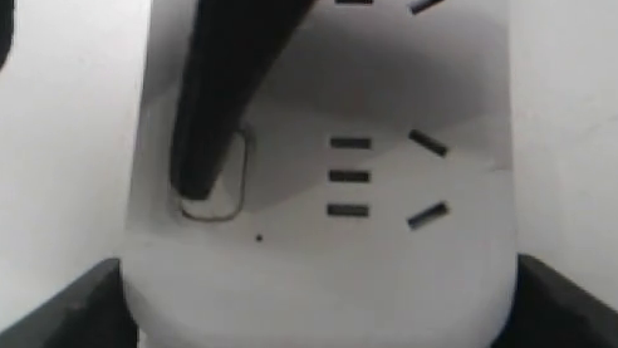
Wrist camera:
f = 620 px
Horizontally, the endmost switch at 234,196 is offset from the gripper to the left.
